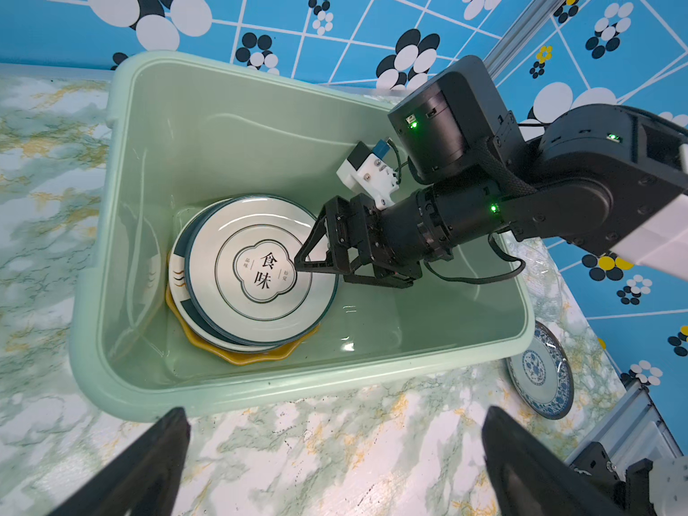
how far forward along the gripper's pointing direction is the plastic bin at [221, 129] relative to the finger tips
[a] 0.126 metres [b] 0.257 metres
b
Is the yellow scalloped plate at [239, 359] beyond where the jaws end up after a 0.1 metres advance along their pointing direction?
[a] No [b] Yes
b
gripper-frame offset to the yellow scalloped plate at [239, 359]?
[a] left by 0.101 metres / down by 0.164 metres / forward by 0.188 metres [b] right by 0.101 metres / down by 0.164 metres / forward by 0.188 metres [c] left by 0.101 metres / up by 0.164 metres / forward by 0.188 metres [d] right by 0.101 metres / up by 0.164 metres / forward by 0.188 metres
a
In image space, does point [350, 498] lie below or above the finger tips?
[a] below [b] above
a
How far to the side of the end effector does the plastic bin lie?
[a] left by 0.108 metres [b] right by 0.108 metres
a
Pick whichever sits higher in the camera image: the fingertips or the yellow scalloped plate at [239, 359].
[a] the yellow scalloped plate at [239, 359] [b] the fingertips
a
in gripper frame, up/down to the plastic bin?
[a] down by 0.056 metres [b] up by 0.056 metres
b
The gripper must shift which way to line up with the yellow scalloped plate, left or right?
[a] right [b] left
b
